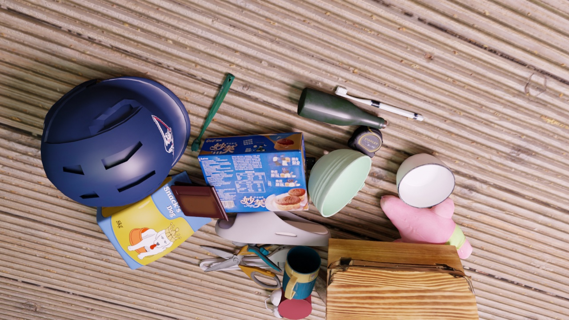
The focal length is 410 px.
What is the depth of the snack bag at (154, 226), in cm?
91.6
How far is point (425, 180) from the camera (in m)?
0.824
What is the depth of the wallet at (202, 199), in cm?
86.3
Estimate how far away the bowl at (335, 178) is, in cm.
83.2
